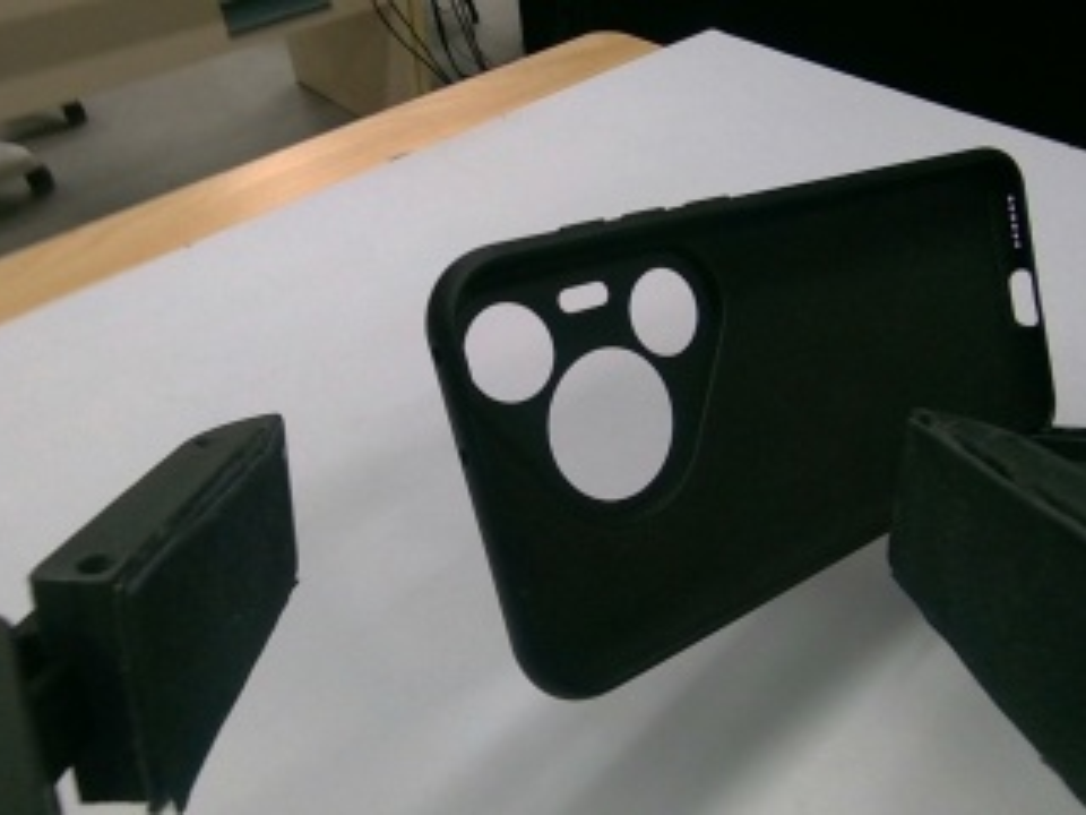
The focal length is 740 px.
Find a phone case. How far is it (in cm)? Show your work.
Position in the image: (765, 422)
Edge pixels: (710, 200), (805, 579)
Span in the image = sqrt((805 - 710)^2 + (579 - 200)^2) = 391 px
Actual span ≈ 8.3 cm
Depth = focal length * actual span / span in the image = 740 * 8.3 / 391 = 15.7 cm
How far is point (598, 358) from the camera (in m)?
0.296
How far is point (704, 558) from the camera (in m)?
0.147
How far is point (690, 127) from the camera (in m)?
0.427
